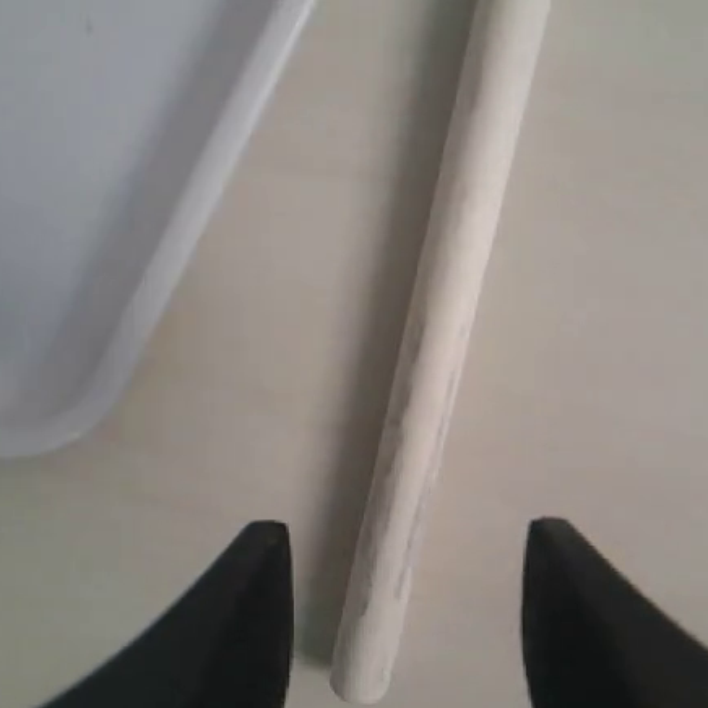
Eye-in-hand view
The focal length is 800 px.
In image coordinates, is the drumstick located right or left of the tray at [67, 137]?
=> right
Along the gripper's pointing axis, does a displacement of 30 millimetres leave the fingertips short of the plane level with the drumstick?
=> yes
